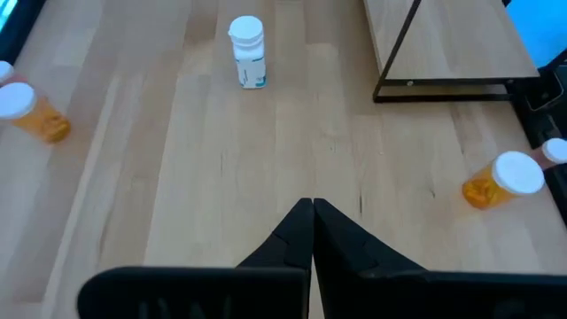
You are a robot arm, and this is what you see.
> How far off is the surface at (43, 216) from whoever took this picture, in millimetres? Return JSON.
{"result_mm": 323}
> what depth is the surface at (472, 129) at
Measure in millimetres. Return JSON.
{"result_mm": 378}
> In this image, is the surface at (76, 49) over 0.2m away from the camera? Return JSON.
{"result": true}
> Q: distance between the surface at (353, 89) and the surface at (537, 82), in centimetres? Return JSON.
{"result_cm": 23.1}
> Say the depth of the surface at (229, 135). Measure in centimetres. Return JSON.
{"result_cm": 37.0}
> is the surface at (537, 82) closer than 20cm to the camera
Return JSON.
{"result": false}
